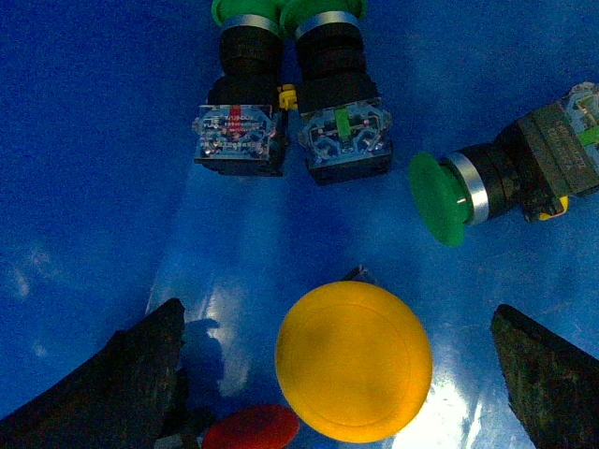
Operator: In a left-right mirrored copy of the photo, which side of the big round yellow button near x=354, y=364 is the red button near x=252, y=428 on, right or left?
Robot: Right
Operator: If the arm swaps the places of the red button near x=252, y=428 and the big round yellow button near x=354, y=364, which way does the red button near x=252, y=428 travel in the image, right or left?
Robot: Right
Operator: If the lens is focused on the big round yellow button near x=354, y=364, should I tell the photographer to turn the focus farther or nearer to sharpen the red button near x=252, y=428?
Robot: Farther
